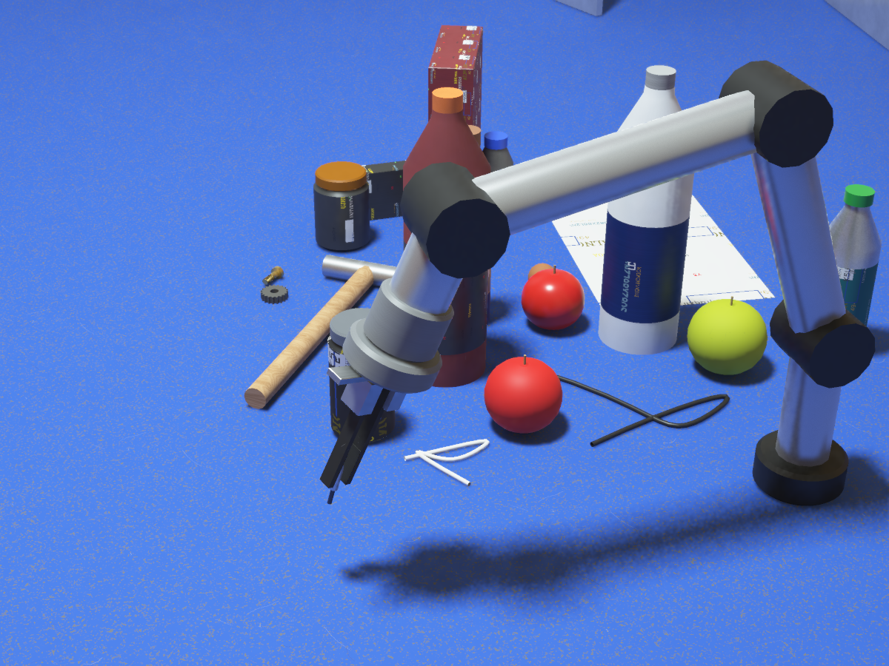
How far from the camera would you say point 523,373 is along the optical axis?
136.0 cm

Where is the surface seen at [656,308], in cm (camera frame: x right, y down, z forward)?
(22.8, -2.6, 150.2)

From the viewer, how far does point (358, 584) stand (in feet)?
3.91

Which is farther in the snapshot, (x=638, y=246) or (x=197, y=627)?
(x=638, y=246)

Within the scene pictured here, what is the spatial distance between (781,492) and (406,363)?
0.42m

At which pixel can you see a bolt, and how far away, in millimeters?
(273, 275), 1664 millimeters

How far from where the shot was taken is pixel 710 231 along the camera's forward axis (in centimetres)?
180.0

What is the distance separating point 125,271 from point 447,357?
1.547 feet

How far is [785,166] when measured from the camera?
110.2cm

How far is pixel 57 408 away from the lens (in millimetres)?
1428

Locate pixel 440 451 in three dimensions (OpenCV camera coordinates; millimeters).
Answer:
(-4, 116, 1361)

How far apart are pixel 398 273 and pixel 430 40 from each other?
1.48 metres

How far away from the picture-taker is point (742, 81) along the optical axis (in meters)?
1.11

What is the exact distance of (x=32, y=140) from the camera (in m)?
2.05

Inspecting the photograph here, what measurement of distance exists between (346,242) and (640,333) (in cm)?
41.3

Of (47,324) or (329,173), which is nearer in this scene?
(47,324)

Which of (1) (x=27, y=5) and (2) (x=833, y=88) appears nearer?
(2) (x=833, y=88)

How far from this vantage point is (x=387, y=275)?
1643mm
